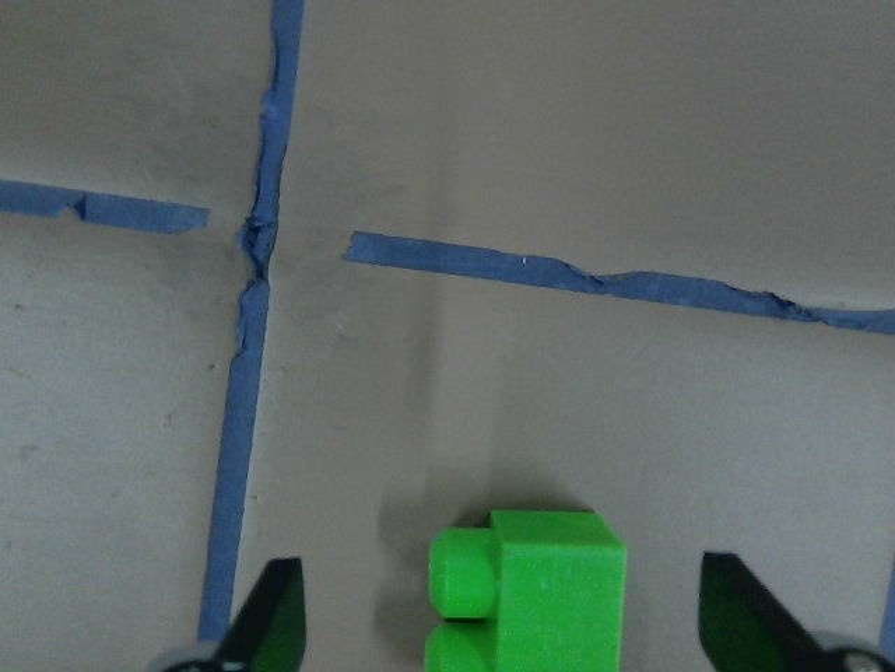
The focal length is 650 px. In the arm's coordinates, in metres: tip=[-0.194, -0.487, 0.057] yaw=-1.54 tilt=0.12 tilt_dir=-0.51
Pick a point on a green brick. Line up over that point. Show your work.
Green brick: pixel (526, 588)
Where the gripper would land: (474, 503)
Gap right in the picture: about 0.012 m
Gap up in the picture: about -0.016 m
Picture right, in the arm's axes = (cos(yaw), sin(yaw)) = (cos(-1.54), sin(-1.54)) = (0.031, -1.000)
Picture up, in the arm's axes = (-sin(yaw), cos(yaw)) = (1.000, 0.031)
Move = gap right * picture right + gap up * picture up = 0.012 * (0.031, -1.000) + (-0.016) * (1.000, 0.031) = (-0.016, -0.012) m
Goal = tip + move = (-0.194, -0.487) + (-0.016, -0.012) = (-0.210, -0.499) m
Distance to move = sqrt((-0.016)^2 + (-0.012)^2) = 0.02000 m
Lined up before moving (within 0.02 m)? 0.02000 >= 0.02, so no
